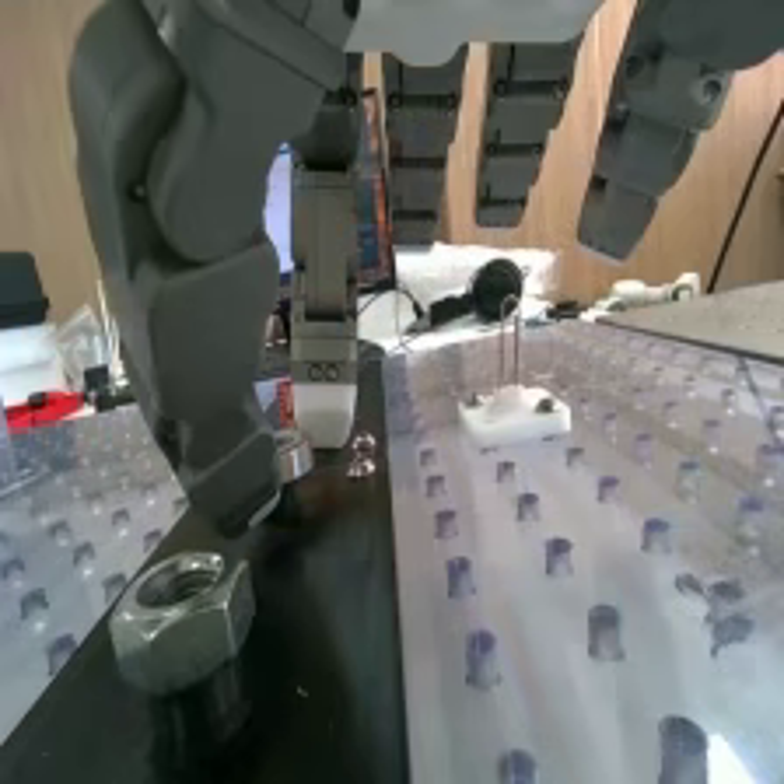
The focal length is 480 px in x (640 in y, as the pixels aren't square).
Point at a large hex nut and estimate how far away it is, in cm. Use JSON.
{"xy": [187, 617], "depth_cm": 6.7}
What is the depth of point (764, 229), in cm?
267.8
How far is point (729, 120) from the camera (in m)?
2.577
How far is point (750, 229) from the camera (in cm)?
267.3
